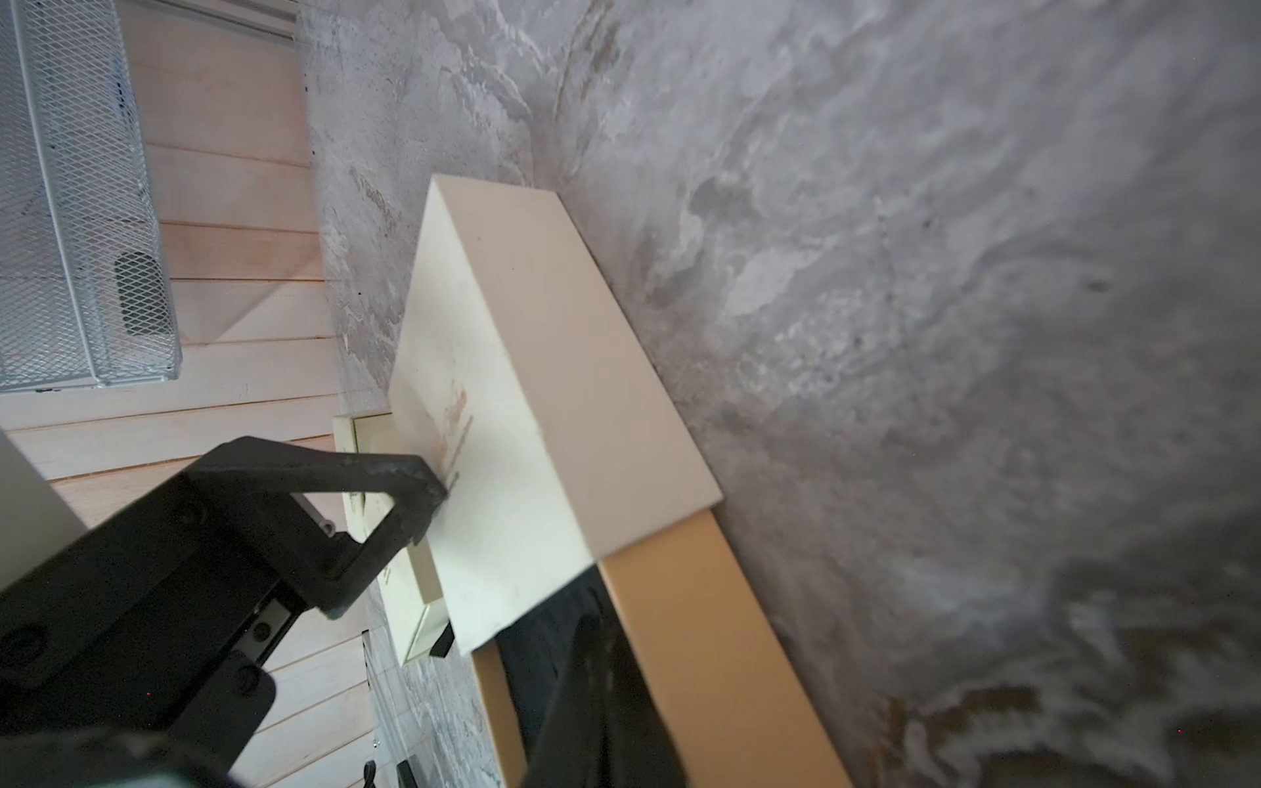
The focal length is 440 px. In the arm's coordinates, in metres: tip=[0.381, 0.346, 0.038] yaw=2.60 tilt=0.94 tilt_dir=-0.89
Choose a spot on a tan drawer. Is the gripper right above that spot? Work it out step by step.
Tan drawer: at (682, 648)
Where the gripper would land: (679, 598)
Gap right in the picture: about 0.023 m
Gap up in the picture: about 0.014 m, after correcting for the viewing angle (in raw pixels, the point is below the landing spot)
Picture right, in the arm's axes = (cos(yaw), sin(yaw)) = (cos(2.60), sin(2.60)) = (-0.857, 0.516)
Picture up, in the arm's axes = (-sin(yaw), cos(yaw)) = (-0.516, -0.857)
Move = gap right * picture right + gap up * picture up = 0.023 * (-0.857, 0.516) + 0.014 * (-0.516, -0.857) = (-0.027, 0.000) m
Target = tip + move = (0.381, 0.346) + (-0.027, 0.000) = (0.354, 0.346) m
Length of the move = sqrt((-0.027)^2 + 0.000^2) = 0.027 m
Lined up (within 0.02 m)? 0.027 >= 0.02, so no
